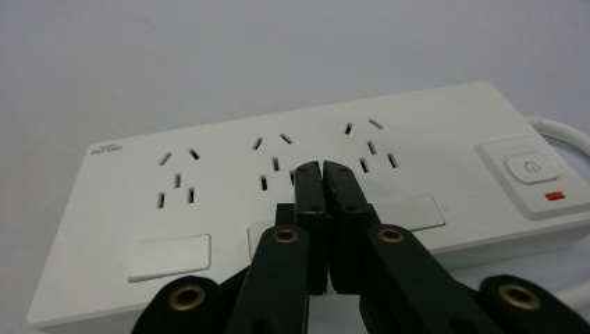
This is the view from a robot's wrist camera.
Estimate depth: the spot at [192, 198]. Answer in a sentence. The picture puts the spot at [192, 198] at a depth of 130 millimetres.
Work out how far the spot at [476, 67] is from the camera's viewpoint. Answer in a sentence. The spot at [476, 67] has a depth from the camera of 209 millimetres.
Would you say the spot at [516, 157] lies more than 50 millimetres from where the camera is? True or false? true
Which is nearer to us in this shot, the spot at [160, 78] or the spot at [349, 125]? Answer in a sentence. Looking at the spot at [160, 78] and the spot at [349, 125], the camera sits closer to the spot at [349, 125].
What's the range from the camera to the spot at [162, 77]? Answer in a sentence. Seen from the camera, the spot at [162, 77] lies at a depth of 225 millimetres.
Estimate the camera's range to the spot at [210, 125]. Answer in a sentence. In this image, the depth of the spot at [210, 125] is roughly 153 millimetres.
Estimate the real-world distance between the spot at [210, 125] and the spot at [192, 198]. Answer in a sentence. The straight-line distance between the spot at [210, 125] and the spot at [192, 198] is 41 millimetres.
